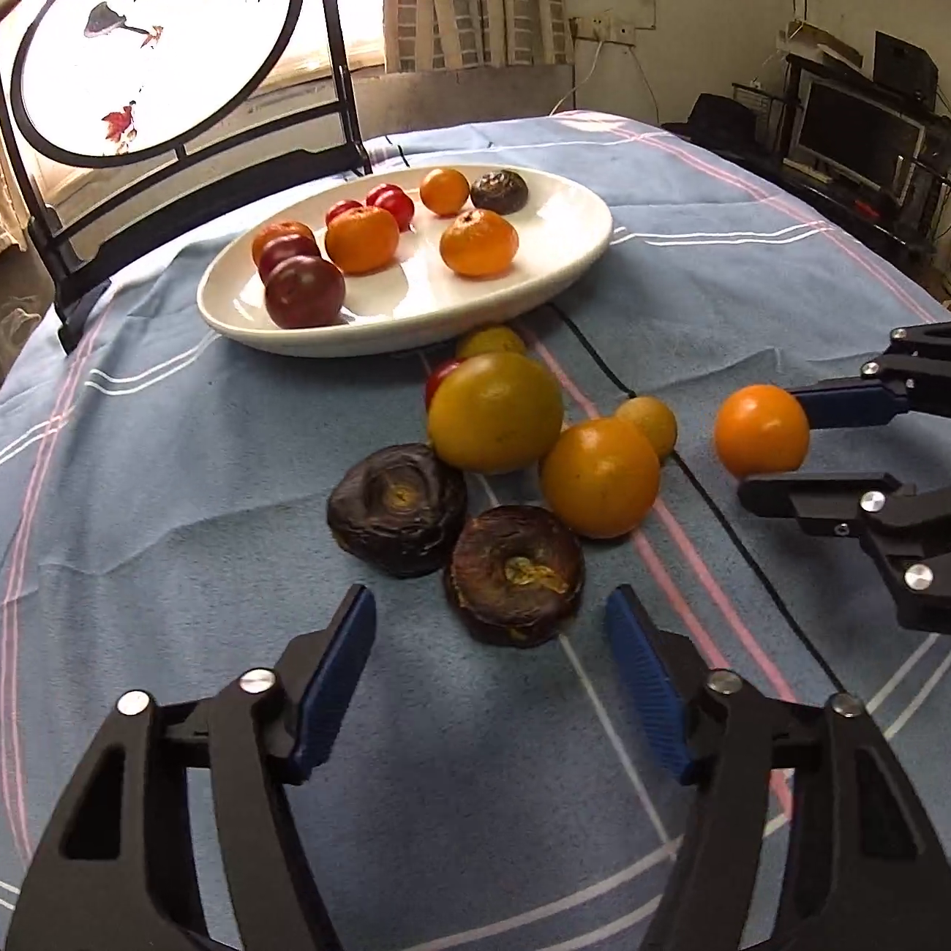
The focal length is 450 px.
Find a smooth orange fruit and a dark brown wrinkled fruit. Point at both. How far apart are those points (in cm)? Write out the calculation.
Smooth orange fruit: at (599, 477), depth: about 12.5 cm
Dark brown wrinkled fruit: at (514, 579), depth: about 12.1 cm
Offset in the image plane: about 3.7 cm
Depth offset = 12.5 - 12.1 = 0.4 cm
Total distance = sqrt(offset in the image plane^2 + depth offset^2) = sqrt(3.7^2 + 0.4^2) = 3.7 cm
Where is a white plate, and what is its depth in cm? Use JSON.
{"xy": [551, 252], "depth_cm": 24.4}
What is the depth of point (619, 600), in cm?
10.8
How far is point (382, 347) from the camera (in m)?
0.178
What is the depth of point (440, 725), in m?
0.112
